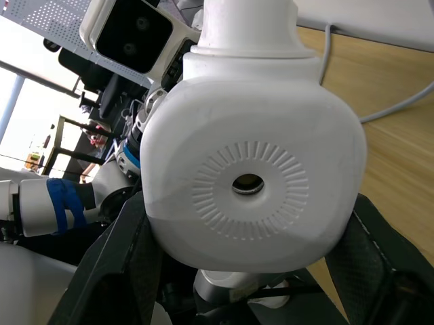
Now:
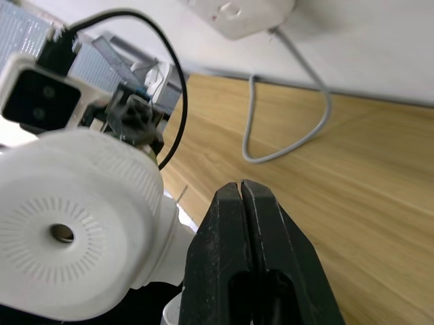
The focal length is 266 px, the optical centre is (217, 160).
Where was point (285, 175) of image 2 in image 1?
hidden
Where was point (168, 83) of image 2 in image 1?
hidden
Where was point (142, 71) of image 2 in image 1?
[189, 11]
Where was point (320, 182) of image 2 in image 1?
[406, 161]
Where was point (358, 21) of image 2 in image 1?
out of view
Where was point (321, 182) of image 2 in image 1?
[407, 161]
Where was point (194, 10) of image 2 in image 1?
out of view
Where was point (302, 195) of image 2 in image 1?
[380, 173]
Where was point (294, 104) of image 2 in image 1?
[383, 64]
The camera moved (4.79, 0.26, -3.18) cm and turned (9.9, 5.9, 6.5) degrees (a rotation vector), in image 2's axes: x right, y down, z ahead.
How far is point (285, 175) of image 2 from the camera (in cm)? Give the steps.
In image 1: hidden, so can't triangulate
Estimated depth ≈ 38.0 cm
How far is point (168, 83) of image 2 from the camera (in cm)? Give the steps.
In image 1: hidden, so can't triangulate
Estimated depth ≈ 100.3 cm
